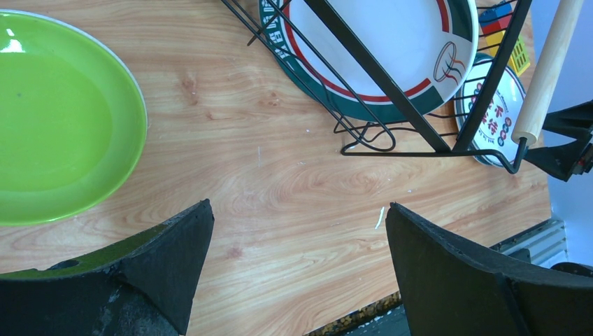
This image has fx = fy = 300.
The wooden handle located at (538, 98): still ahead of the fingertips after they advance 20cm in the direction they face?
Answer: No
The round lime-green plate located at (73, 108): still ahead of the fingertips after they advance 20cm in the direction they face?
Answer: No
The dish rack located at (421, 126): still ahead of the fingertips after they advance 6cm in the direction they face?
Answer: Yes
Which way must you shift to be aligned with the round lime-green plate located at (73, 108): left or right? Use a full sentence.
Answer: To reach the round lime-green plate located at (73, 108), the hand has to go left.
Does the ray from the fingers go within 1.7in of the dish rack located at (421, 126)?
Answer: No
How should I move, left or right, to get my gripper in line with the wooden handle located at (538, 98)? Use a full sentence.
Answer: To line up with the wooden handle located at (538, 98), the gripper must shift right.
